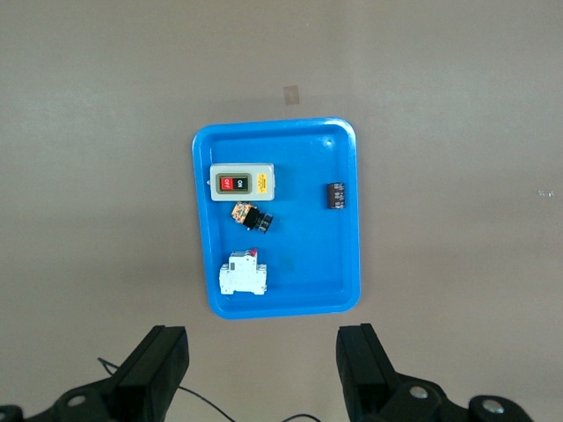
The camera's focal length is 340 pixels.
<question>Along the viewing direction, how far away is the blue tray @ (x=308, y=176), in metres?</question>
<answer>0.577 m</answer>
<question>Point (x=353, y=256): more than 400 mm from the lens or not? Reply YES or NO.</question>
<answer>YES</answer>
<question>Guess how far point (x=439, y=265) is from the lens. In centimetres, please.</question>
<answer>61.1 cm</answer>
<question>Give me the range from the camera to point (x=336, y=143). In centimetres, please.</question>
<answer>56.6 cm</answer>
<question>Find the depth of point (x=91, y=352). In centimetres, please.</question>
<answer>63.4 cm</answer>
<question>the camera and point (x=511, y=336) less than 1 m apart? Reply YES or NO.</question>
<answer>YES</answer>
